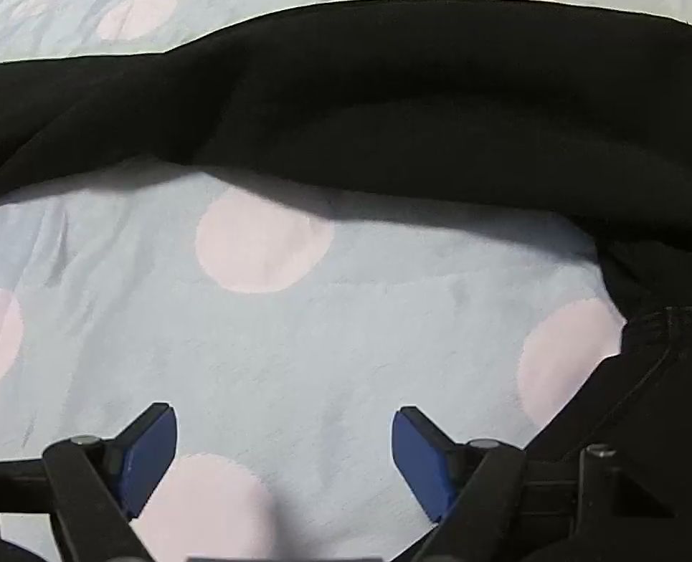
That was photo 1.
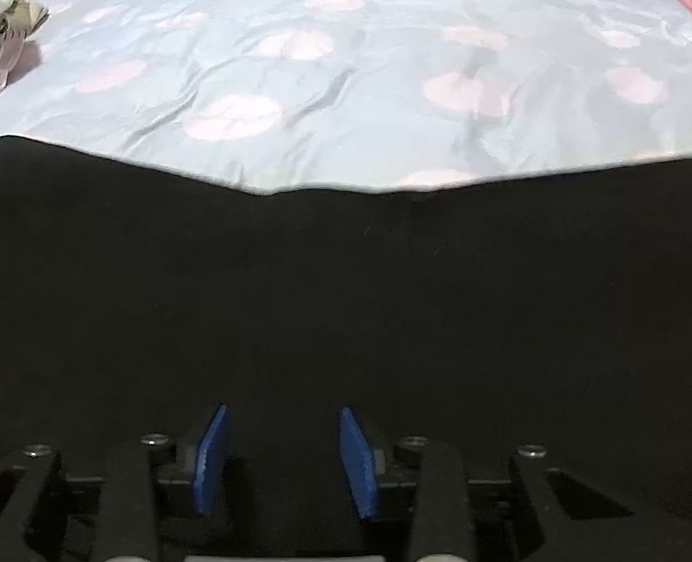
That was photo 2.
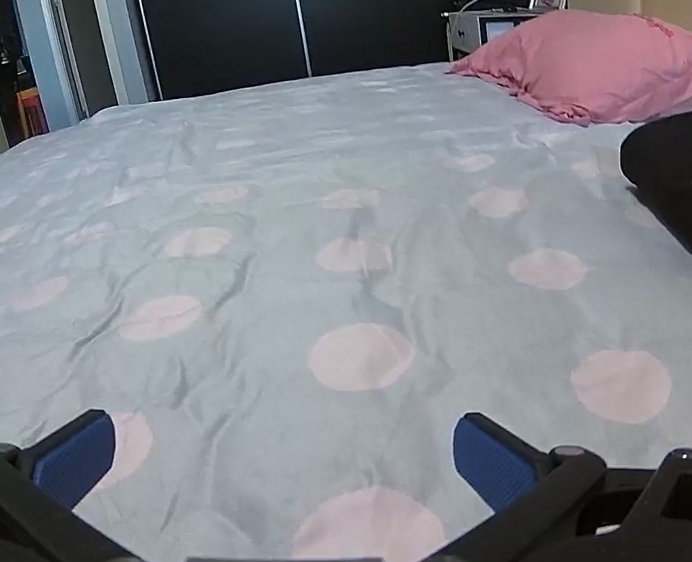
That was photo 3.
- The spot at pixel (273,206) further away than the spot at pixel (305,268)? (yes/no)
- Yes
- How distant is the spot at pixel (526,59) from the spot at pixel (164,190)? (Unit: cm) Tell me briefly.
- About 84.4 centimetres, straight-line.
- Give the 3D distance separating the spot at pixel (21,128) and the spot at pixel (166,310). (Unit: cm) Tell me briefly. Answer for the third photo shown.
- About 397.6 centimetres apart.
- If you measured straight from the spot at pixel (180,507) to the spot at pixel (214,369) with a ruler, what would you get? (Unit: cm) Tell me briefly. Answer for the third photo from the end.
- Just about 6.7 centimetres.
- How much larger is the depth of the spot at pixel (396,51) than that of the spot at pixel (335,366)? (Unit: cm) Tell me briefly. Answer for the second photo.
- Around 30.2 centimetres deeper.
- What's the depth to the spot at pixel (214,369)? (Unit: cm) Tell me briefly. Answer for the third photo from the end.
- 24.3 centimetres.
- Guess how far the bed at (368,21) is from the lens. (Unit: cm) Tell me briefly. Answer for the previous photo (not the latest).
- About 53.0 centimetres from the camera.
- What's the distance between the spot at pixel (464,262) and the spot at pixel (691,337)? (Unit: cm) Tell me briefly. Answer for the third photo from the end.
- About 11.4 centimetres.
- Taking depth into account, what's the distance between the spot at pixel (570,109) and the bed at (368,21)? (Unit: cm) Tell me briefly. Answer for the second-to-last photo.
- Looks like 25.3 centimetres.
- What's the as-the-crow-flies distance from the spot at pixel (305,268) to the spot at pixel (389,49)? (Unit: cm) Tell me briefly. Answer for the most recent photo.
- Somewhere around 215.1 centimetres.
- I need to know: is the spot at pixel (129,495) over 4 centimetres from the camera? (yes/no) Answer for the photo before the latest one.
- Yes
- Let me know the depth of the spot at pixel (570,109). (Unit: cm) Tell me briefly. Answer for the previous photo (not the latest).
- It's roughly 38.8 centimetres from the lens.
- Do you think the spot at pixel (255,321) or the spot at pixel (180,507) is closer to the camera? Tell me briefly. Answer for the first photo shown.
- I'd say the spot at pixel (180,507).
